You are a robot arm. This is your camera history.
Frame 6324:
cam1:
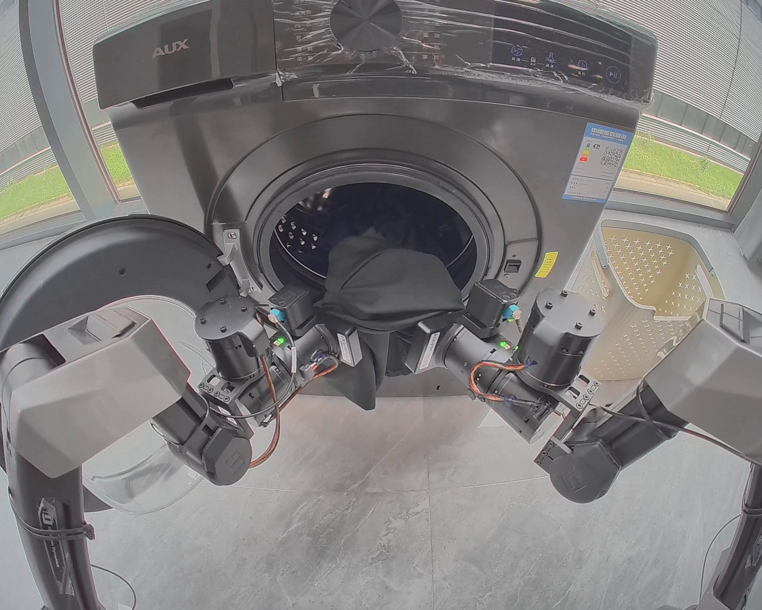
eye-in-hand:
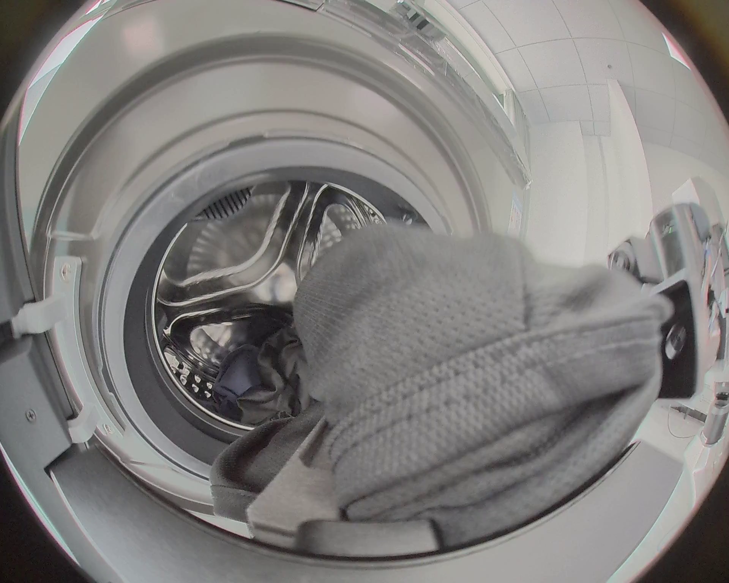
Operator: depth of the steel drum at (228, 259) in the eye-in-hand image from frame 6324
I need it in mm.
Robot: Roughly 312 millimetres.
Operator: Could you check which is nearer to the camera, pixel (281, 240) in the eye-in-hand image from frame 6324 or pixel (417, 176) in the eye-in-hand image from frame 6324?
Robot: Pixel (417, 176) in the eye-in-hand image from frame 6324.
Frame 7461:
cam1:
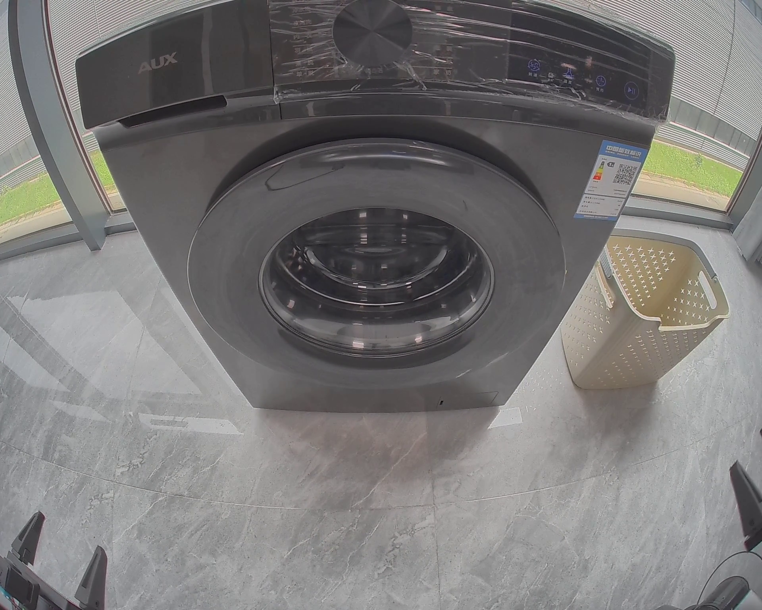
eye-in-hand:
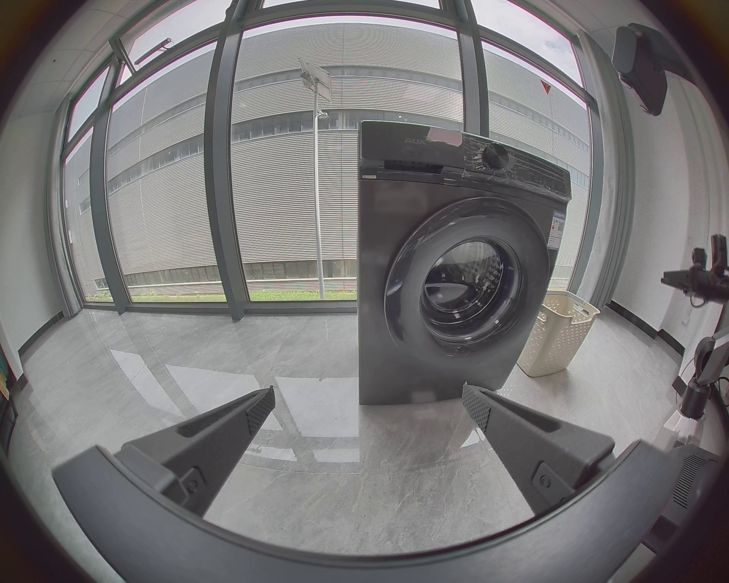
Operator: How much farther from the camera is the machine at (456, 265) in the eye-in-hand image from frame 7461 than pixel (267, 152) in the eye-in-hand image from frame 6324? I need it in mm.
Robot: 411 millimetres.
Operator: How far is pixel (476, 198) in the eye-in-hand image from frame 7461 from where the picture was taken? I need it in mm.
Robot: Roughly 373 millimetres.
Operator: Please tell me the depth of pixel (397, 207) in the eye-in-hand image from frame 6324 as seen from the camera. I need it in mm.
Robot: Roughly 158 millimetres.
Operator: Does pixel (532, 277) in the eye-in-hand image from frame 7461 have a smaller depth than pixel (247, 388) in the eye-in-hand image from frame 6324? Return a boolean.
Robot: False
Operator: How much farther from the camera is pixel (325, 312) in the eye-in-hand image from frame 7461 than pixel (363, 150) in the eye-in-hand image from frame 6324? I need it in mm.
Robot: 1179 millimetres.
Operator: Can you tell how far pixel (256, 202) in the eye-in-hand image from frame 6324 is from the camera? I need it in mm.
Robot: Roughly 328 millimetres.
